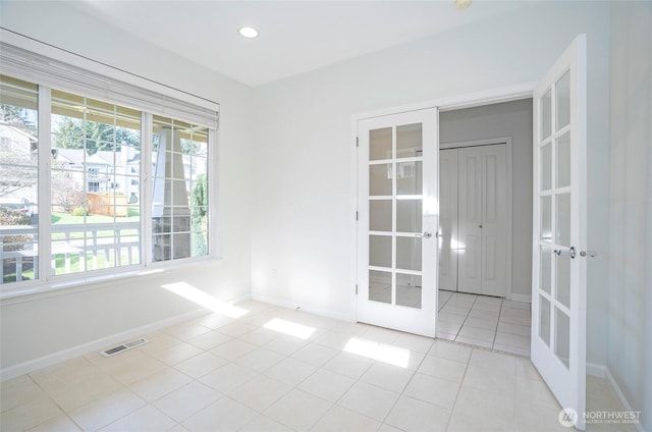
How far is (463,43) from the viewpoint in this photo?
8.80 ft

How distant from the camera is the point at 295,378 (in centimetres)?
222

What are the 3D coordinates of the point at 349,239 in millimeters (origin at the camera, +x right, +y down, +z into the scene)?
(255, 255, 3293)

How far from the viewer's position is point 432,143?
2.85m

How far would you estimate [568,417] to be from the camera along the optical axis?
1761 mm

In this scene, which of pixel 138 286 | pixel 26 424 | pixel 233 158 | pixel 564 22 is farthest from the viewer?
pixel 233 158

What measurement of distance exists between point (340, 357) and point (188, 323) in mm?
1699

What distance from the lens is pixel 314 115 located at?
138 inches

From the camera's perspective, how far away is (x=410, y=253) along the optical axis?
9.88 ft

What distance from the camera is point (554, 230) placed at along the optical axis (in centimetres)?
206

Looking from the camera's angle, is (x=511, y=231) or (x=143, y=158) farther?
(x=511, y=231)

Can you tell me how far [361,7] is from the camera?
7.94 ft

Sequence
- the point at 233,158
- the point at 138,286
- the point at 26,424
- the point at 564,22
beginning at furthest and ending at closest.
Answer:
the point at 233,158, the point at 138,286, the point at 564,22, the point at 26,424

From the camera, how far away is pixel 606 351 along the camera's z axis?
7.22 feet

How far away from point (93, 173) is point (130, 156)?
0.37 m

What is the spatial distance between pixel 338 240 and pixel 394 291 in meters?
0.79

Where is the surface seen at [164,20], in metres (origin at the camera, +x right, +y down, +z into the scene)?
(-1.36, -1.65, 2.61)

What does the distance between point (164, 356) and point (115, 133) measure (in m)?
2.01

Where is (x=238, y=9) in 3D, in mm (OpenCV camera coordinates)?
(-691, -1635, 2451)

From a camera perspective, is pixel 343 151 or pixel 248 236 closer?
pixel 343 151

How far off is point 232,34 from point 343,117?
1299mm

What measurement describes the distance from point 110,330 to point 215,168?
1.92m
